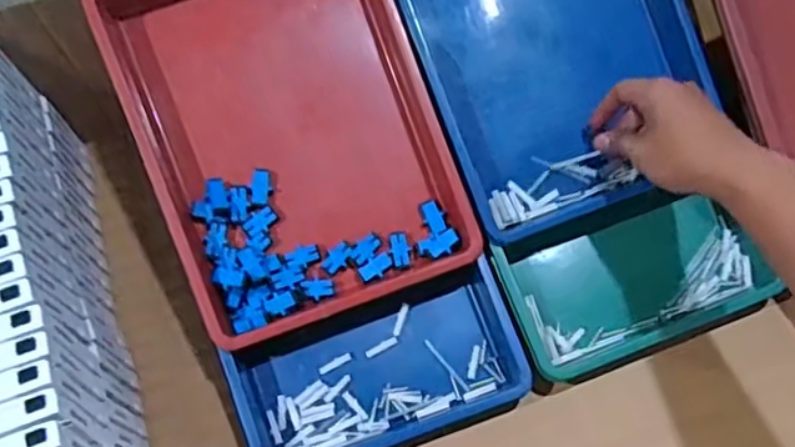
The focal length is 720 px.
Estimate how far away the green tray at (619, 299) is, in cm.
64.3
